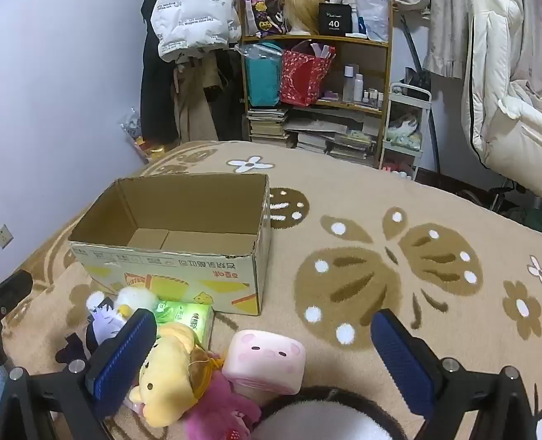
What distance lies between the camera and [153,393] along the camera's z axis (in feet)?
0.528

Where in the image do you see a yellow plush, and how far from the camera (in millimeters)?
(167, 376), 175 millimeters

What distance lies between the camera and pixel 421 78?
2.668 ft

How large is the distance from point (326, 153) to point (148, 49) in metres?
1.059

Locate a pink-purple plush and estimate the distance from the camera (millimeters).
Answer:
(223, 417), 175 millimeters

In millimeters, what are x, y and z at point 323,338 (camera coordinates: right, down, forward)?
(63, 138, 271)

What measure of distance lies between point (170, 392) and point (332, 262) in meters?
0.270

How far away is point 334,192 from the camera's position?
491 mm

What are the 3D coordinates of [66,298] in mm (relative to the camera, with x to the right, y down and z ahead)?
(-324, 118, 293)

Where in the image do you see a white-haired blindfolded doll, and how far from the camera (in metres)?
[99, 322], 0.215 metres

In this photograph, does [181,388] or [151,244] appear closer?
[181,388]

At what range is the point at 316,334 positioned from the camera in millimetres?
277

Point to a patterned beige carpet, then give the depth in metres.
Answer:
[388, 252], 0.364 metres

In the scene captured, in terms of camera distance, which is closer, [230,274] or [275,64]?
[230,274]

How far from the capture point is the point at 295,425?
195 millimetres

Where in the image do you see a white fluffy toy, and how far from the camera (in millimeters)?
[134, 298], 256 millimeters

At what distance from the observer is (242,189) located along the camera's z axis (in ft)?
1.139

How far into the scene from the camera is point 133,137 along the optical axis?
116.1cm

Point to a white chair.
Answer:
(520, 120)

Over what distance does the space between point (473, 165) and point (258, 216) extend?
1.432 meters

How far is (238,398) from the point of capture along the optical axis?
0.679 ft

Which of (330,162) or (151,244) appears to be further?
(330,162)

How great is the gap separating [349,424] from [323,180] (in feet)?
1.473
